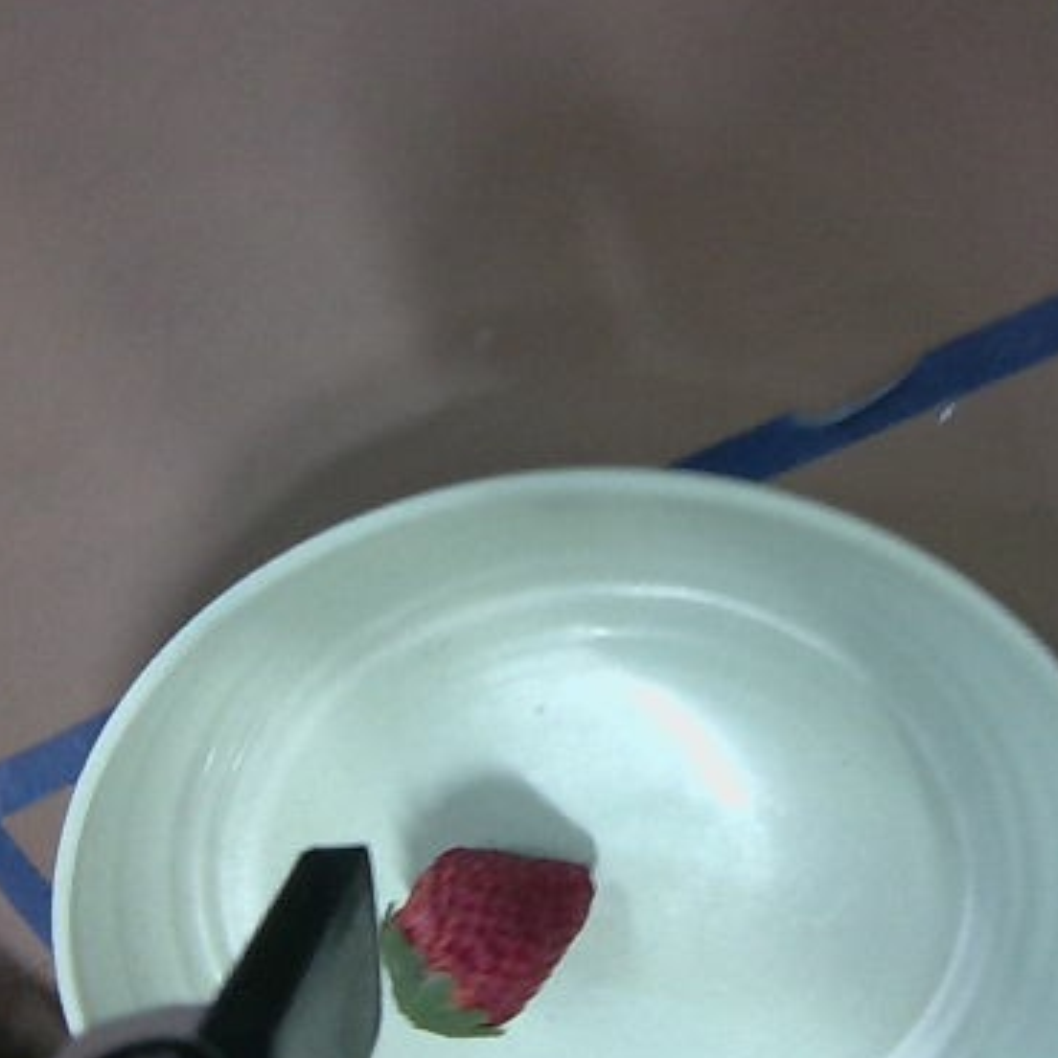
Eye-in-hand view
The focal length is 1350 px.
The strawberry has a width of 0.035 m.
Between the plate at (x=846, y=999) and the strawberry at (x=490, y=921), the distance is 0.077 m.
